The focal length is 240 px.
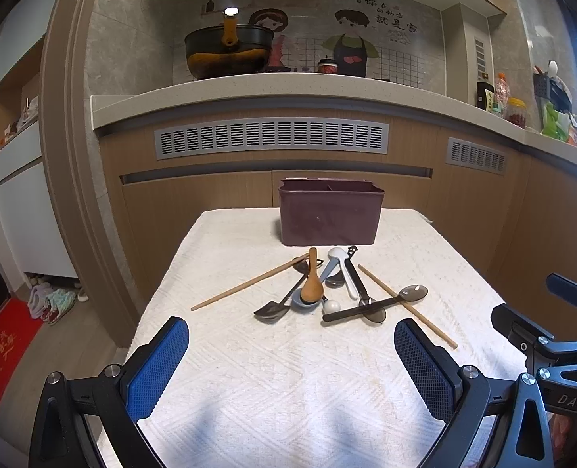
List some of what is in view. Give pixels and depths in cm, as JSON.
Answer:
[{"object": "white cloth", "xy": [273, 374], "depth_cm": 21.4}, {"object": "maroon holder", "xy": [331, 216], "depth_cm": 41.8}]

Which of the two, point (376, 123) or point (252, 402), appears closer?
point (252, 402)

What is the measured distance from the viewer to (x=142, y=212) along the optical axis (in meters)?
0.622

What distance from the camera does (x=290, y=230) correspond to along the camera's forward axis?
16.88 inches

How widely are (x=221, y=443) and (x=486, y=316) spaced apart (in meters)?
0.372

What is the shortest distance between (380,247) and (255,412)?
36.1 cm

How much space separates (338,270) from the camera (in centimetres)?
37.8

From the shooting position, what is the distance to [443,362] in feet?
0.214

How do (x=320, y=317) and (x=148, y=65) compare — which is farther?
(x=148, y=65)

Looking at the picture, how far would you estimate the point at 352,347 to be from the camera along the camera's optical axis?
24.3cm

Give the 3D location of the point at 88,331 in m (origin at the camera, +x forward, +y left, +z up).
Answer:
(0.754, 0.905, -0.426)

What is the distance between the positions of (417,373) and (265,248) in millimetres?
376

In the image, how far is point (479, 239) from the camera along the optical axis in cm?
68.3

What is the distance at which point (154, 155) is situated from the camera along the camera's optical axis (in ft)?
1.813

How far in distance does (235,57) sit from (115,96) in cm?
39.8

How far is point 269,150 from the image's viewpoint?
1.849 feet

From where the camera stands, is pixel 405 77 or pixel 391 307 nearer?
pixel 391 307

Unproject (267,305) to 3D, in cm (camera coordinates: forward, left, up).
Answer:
(30.5, 2.7, -9.3)
